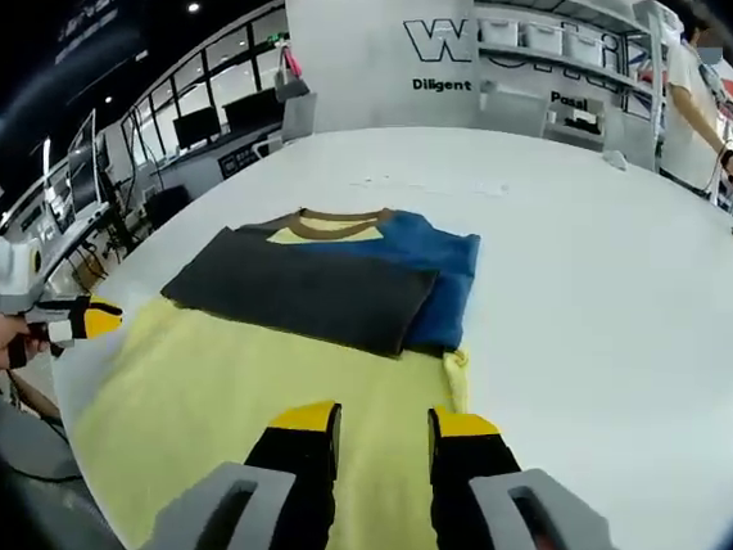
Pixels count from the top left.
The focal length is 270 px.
Query: Estimate depth: pixel x=372, y=88. I need it in mm. No need to be exact. Digits only.
Result: 2147
Query: Tell me how far into the scene pixel x=523, y=356 sits, measured from the camera. I need it in mm. No need to be exact. Digits only.
Result: 163
Query: Estimate how far pixel x=537, y=190 lies from pixel x=439, y=224 in the physical scene. I need it in mm. No need to be exact. Digits only.
Result: 215
Query: what is distance of pixel x=538, y=274 to the camera
I need it in mm. No need to be exact. Digits only.
Result: 223
Query: camera to pixel x=229, y=174 longer than camera to pixel x=537, y=190?
Result: yes
Query: Check whether the distance from the camera to pixel x=439, y=224 exceeds 200 millimeters.
Result: yes
Query: How far back from the lens is pixel x=277, y=399 in mm? No need to be exact. Digits only.
Result: 166
Query: Next, the distance between pixel x=277, y=399 and pixel x=372, y=88. I need it in mm. No need to be exact. Digits only.
Result: 2728
